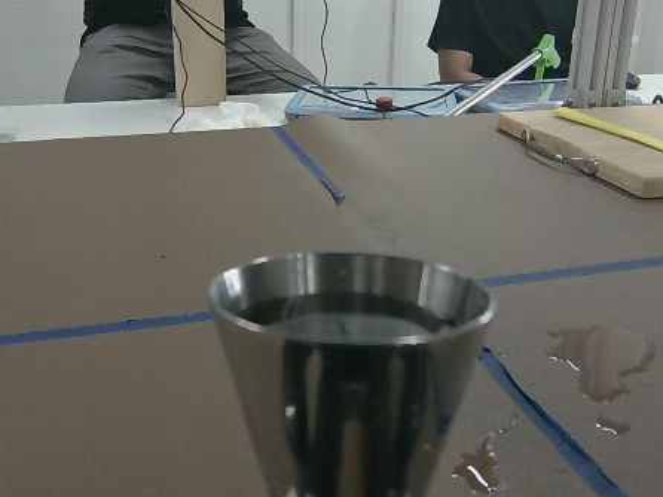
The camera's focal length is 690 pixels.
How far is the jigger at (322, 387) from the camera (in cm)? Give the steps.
Real size ≈ 5.3 cm
Edges: (235, 387), (466, 387)
Apparent size = 466 − 235 = 231 px
Distance = focal length × real size ÷ apparent size = 690 × 5.3 ÷ 231 = 15.8 cm
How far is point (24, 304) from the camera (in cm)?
38.9
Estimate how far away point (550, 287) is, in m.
0.405
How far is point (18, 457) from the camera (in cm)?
27.2
